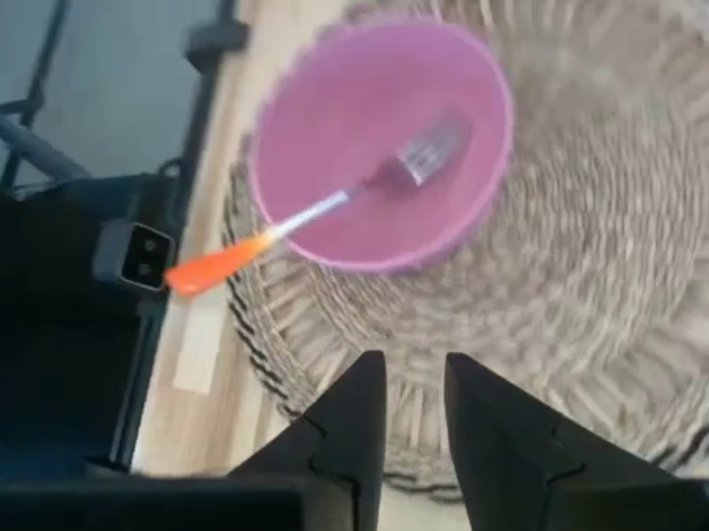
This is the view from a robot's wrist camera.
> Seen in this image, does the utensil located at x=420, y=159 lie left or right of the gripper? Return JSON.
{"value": "right"}
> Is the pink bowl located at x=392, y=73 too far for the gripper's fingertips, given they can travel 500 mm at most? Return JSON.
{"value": false}
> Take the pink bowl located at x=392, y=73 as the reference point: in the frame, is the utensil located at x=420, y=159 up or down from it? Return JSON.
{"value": "down"}
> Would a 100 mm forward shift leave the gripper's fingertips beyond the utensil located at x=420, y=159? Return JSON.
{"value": false}
